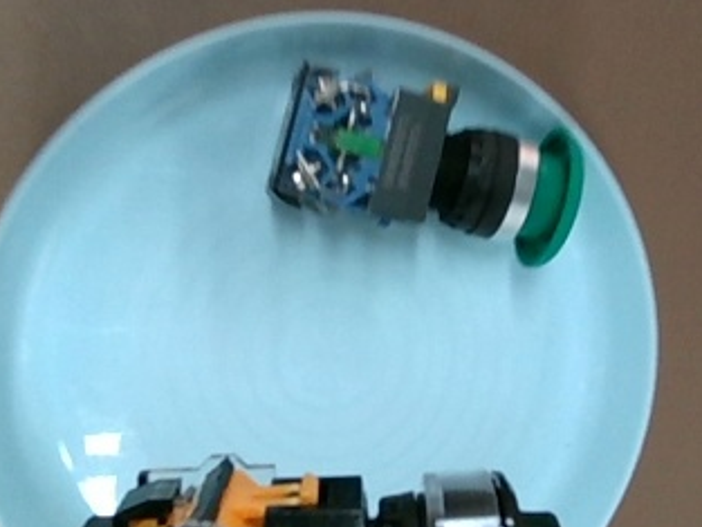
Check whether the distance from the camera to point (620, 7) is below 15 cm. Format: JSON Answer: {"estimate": false}
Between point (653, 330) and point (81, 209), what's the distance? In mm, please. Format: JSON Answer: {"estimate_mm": 159}
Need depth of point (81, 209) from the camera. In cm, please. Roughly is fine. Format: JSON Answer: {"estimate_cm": 22}
